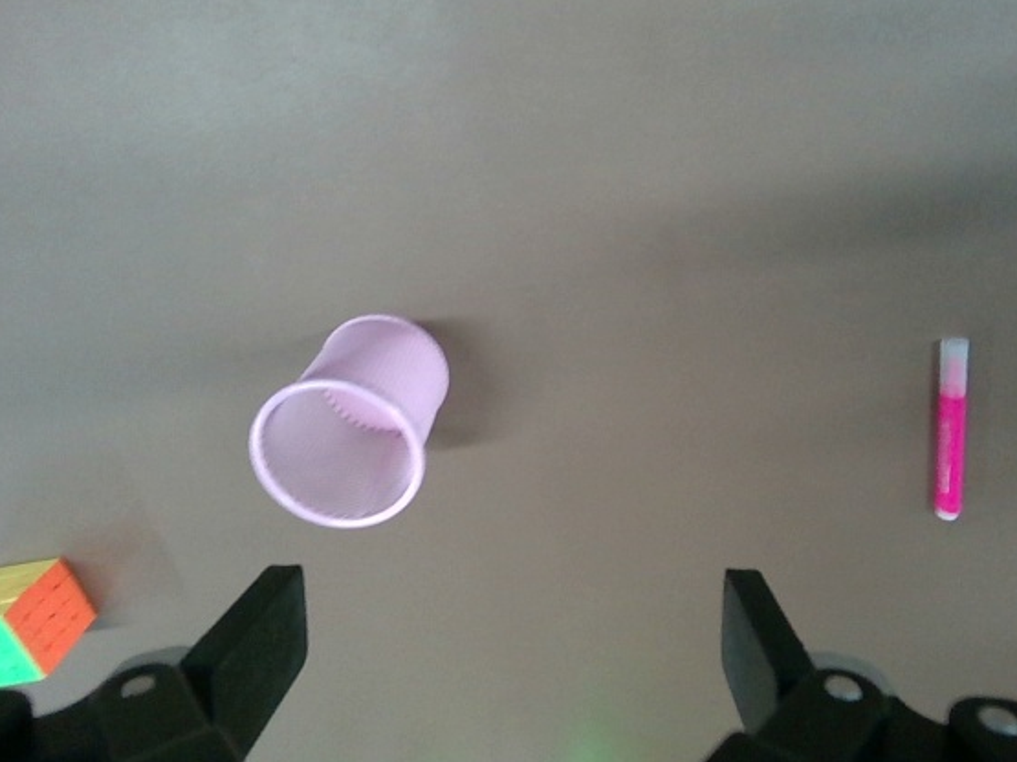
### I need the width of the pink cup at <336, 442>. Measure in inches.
3.3

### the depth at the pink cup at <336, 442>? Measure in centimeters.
44.1

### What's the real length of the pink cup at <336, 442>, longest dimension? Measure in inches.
4.9

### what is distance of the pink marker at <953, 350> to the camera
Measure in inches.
17.2

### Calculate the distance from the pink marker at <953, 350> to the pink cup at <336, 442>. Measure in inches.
15.2

